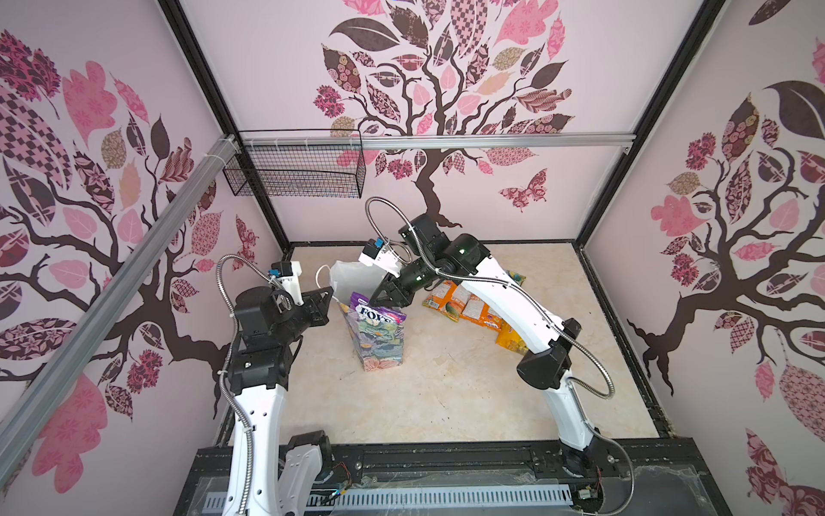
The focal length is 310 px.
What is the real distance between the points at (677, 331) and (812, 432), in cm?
31.0
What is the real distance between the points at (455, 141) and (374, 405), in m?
0.796
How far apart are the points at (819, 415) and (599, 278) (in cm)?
68.2
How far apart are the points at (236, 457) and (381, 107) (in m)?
0.860
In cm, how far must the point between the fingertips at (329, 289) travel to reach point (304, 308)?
10.8
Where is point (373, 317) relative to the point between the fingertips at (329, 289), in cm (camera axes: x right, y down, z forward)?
10.0, 6.3, -0.5
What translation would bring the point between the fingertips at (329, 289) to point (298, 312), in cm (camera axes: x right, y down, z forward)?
-2.6, 3.9, -11.6
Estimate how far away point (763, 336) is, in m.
0.624
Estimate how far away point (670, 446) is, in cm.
79.4
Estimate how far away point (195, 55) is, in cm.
73.5
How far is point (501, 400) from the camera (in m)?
0.852
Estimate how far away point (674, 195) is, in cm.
83.2
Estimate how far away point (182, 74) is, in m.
0.740
